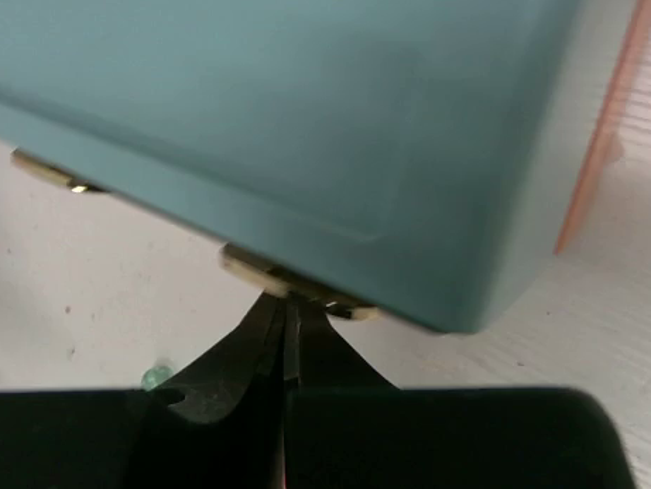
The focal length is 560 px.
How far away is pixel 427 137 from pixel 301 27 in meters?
0.025

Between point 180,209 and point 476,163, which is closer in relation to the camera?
point 476,163

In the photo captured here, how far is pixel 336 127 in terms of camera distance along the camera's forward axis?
0.076 m

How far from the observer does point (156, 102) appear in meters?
0.093

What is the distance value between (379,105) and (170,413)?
48mm

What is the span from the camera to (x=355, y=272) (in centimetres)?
7.6

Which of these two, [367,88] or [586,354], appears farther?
[586,354]

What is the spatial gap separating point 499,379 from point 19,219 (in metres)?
0.317

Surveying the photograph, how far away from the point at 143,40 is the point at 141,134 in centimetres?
1.6

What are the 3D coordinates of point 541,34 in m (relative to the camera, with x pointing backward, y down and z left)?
(-0.063, -0.024, -0.025)

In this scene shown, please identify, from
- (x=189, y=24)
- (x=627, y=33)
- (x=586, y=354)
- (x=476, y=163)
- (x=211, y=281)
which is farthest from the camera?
(x=211, y=281)

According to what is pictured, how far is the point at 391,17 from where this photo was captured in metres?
0.070

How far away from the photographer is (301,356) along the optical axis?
0.091 meters

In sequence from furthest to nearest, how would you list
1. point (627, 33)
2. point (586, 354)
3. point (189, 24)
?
point (586, 354) > point (627, 33) > point (189, 24)

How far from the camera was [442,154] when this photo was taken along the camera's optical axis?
6.9 centimetres

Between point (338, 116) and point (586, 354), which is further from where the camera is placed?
point (586, 354)

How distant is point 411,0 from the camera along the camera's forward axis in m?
0.068

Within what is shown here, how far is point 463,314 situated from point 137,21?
0.237ft

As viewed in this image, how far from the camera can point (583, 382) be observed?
7.99 inches

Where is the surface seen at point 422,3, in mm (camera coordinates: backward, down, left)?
(-68, -30, -12)

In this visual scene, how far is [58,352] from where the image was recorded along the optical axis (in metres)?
0.359

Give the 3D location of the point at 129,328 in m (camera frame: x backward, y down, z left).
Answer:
(-0.322, 0.048, 0.113)
